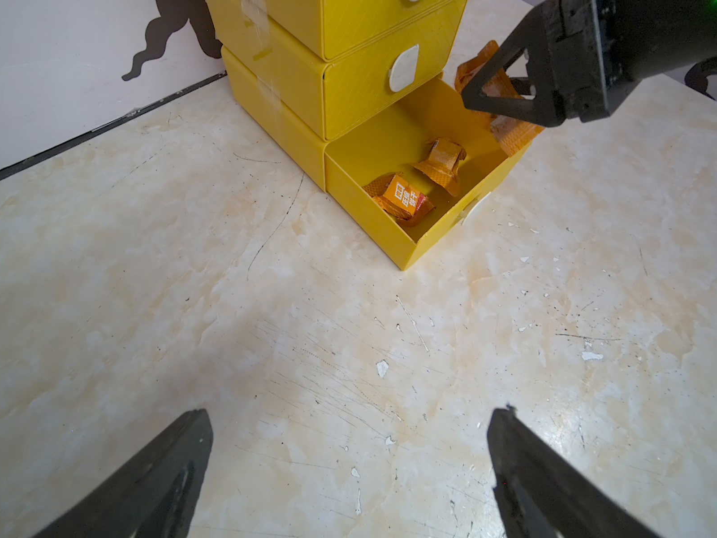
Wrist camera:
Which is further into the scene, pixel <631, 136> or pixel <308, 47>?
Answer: pixel <631, 136>
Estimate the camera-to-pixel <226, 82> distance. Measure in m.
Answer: 0.429 m
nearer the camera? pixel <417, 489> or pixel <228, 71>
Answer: pixel <417, 489>
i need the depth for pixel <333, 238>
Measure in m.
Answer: 0.336 m
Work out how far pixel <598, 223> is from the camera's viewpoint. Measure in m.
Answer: 0.375 m
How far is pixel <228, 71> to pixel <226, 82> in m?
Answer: 0.081 m
